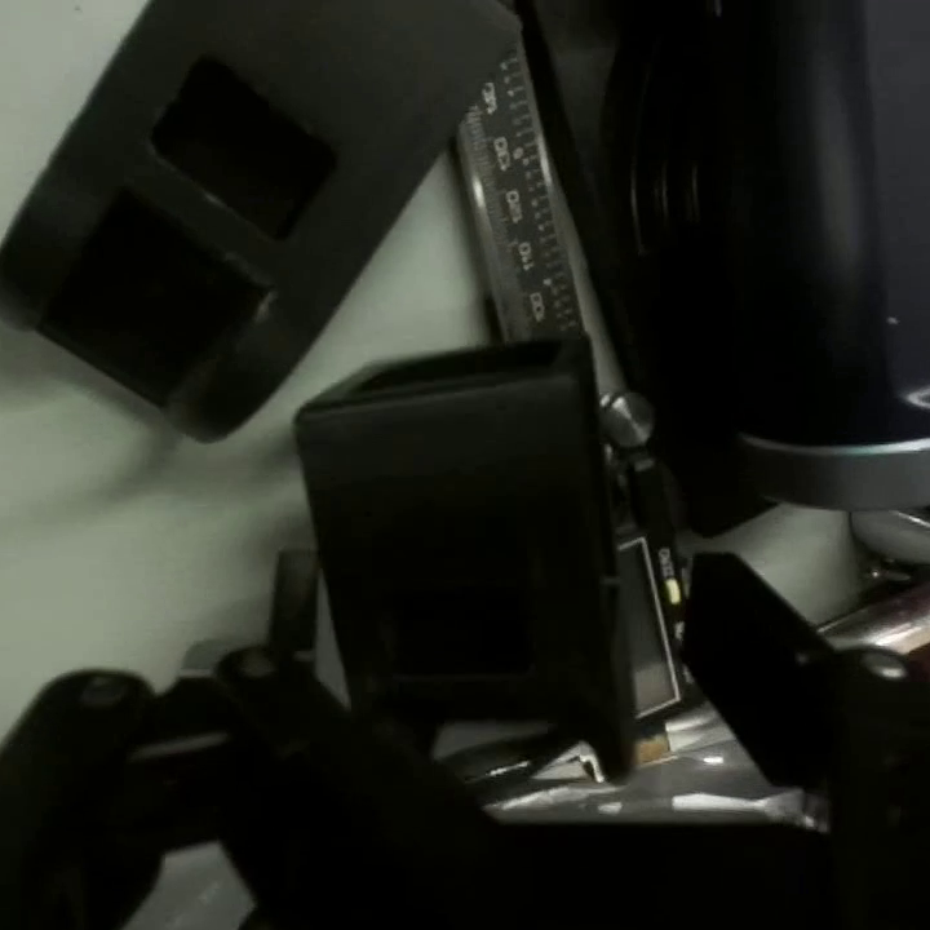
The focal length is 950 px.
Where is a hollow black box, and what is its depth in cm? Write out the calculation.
Location: (258, 133)
Opposite edges: (110, 65), (376, 245)
Span in the image = √((376 - 110)² + (245 - 65)²) = 321 px
Physical span ≈ 4.3 cm
Depth = focal length · physical span / span in the image = 950 · 4.3 / 321 = 12.7 cm
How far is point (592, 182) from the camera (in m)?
0.18
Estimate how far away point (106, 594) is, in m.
0.19
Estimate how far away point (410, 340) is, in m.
0.19
